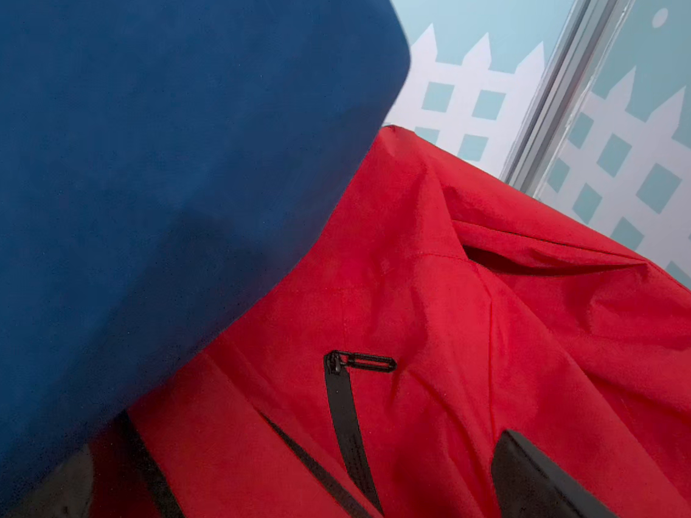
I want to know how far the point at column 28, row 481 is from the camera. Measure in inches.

about 2.7 in

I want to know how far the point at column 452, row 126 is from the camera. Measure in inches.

about 20.1 in

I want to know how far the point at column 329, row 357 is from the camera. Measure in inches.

about 8.8 in

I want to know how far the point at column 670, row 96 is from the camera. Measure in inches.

about 14.2 in

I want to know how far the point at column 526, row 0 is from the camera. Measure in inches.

about 17.4 in

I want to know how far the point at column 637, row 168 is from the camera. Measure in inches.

about 15.1 in

